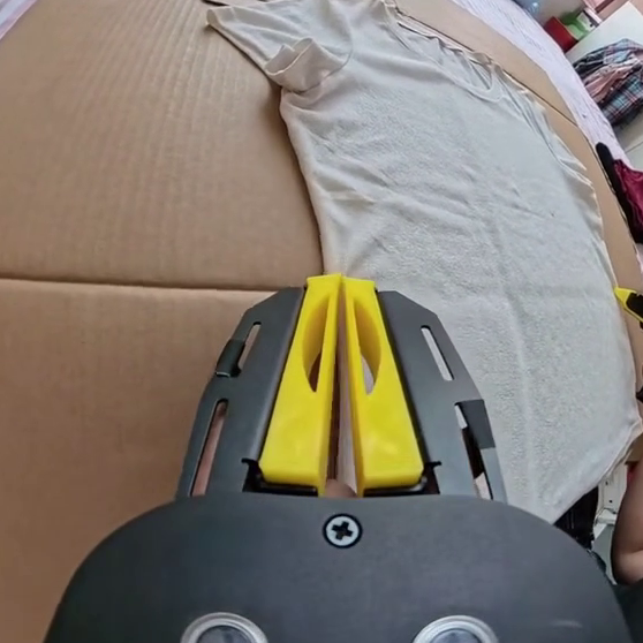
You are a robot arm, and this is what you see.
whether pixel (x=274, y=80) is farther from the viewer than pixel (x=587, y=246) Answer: No.
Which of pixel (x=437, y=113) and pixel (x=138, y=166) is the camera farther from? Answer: Pixel (x=437, y=113).
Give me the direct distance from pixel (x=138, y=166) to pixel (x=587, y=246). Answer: 27.0 inches.
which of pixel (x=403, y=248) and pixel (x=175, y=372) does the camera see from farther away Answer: Pixel (x=403, y=248).
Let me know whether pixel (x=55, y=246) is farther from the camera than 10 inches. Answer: No.
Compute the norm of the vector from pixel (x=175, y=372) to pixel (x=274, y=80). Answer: 10.5 inches.
